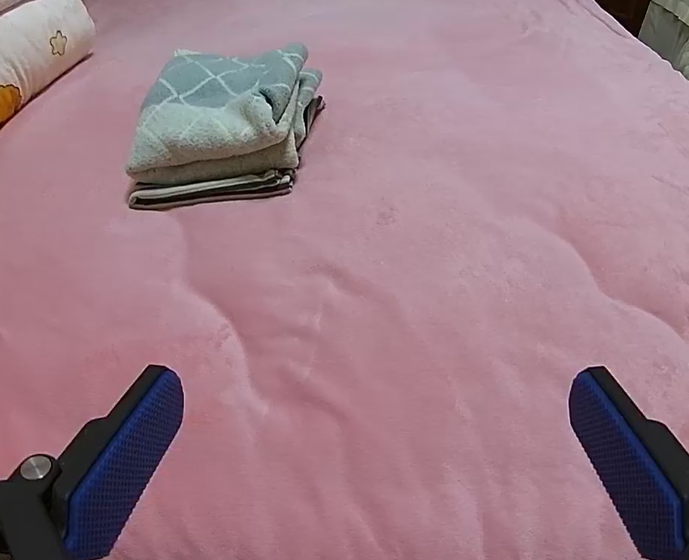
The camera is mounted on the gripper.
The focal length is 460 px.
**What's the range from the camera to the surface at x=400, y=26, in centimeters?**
The camera is 96.7 centimeters from the surface at x=400, y=26.

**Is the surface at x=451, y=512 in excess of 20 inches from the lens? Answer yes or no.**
no

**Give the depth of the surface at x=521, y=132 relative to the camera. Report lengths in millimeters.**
Roughly 618 millimeters from the viewpoint.

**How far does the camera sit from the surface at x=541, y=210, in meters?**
0.500 meters.

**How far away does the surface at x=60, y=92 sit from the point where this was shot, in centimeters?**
The camera is 83.8 centimeters from the surface at x=60, y=92.

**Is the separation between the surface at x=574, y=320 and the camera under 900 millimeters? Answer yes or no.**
yes

